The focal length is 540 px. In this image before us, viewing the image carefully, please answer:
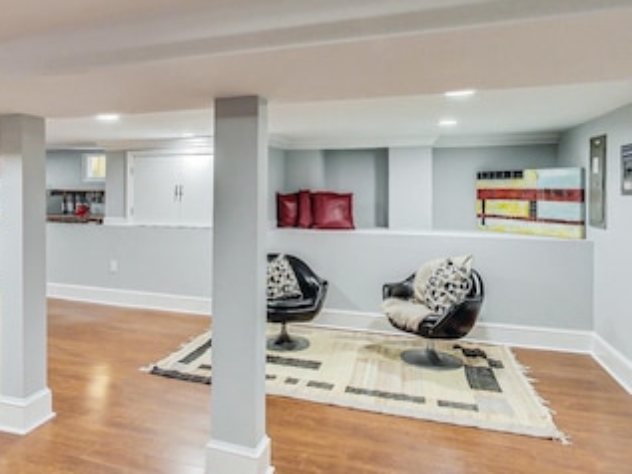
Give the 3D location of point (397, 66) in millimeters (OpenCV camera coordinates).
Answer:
(262, -590, 2047)

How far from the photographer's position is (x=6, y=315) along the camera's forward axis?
287cm

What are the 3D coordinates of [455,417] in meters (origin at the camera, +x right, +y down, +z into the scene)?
(0.83, 1.13, 3.52)

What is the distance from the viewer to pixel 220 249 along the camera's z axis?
2.51 m

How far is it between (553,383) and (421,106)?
2263 mm

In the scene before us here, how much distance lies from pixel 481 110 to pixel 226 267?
299 centimetres

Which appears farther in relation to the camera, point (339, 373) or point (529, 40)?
point (339, 373)

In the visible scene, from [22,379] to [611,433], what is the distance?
343 cm

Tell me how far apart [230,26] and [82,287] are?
570 cm

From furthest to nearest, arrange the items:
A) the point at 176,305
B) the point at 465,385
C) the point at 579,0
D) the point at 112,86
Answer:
the point at 176,305 → the point at 465,385 → the point at 112,86 → the point at 579,0

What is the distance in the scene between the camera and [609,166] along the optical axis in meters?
4.84

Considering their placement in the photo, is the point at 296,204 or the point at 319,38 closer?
the point at 319,38

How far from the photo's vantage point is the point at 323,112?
177 inches

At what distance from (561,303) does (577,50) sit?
12.4 ft

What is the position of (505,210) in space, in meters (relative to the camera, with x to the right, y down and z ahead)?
(1.93, -0.26, 6.30)

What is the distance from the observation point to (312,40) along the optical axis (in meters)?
1.80

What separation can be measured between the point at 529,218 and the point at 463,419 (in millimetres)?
2992

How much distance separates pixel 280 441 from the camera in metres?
3.01

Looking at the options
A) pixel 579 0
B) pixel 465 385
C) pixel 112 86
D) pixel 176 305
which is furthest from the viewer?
pixel 176 305

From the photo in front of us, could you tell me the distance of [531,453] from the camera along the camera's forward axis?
311 centimetres

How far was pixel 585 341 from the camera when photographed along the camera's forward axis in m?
5.21

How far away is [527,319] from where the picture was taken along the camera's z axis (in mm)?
5353

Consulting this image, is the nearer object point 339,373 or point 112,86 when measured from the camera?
point 112,86
